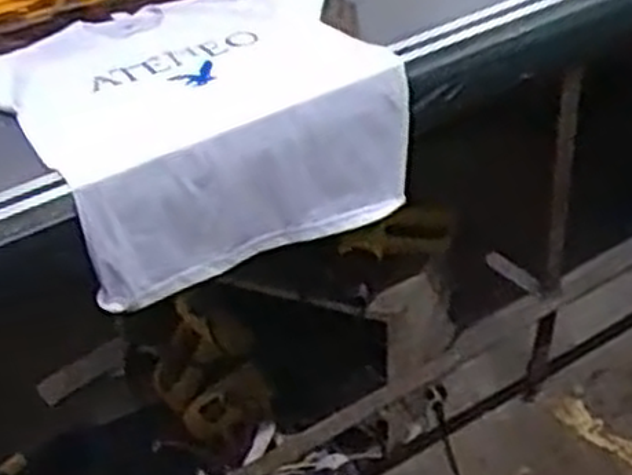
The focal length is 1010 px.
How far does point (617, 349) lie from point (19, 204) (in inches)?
52.34

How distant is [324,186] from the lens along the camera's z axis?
1.296m

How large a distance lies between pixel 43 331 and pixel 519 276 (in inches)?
36.47

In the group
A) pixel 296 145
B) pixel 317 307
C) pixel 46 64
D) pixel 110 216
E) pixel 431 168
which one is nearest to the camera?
pixel 110 216

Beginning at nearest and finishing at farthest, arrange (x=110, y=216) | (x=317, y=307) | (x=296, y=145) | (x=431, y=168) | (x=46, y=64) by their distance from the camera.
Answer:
1. (x=110, y=216)
2. (x=296, y=145)
3. (x=46, y=64)
4. (x=317, y=307)
5. (x=431, y=168)

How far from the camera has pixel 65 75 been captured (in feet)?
4.559

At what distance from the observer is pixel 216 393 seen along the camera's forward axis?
1811 millimetres

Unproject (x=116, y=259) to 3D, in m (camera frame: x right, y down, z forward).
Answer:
(-0.229, 0.025, 1.159)

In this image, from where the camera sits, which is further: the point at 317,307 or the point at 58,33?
the point at 317,307

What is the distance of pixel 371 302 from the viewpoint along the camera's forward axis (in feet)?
5.625

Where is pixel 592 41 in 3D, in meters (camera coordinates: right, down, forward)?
(0.424, -0.300, 1.560)

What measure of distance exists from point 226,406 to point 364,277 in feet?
1.115

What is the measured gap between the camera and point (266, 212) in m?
1.264

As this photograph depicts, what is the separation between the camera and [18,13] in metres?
1.588

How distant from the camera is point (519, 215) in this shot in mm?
1851

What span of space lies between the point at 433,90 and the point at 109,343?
937 mm

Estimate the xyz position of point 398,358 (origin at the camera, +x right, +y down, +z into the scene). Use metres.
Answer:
(0.139, 0.204, 1.714)

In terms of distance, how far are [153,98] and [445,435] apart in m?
0.872

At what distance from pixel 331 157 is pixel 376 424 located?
0.688 metres

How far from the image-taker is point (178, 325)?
6.266 ft

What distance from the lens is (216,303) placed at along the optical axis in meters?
1.837

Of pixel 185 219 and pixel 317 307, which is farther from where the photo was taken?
pixel 317 307

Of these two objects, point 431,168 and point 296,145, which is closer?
point 296,145
